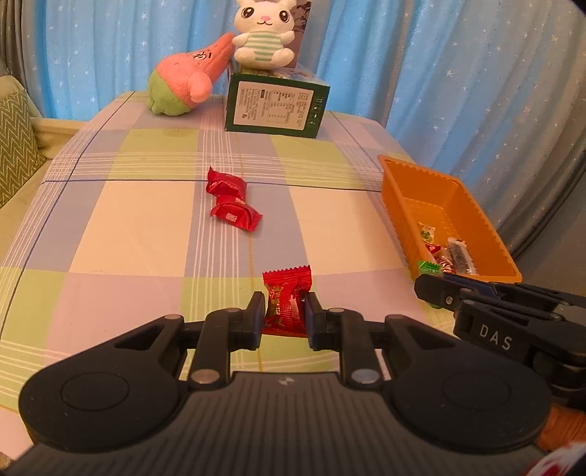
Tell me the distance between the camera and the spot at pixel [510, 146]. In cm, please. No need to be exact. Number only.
79
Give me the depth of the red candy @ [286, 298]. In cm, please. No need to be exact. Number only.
15
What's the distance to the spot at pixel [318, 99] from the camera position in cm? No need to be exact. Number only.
52
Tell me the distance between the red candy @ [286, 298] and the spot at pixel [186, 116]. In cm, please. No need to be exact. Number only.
54
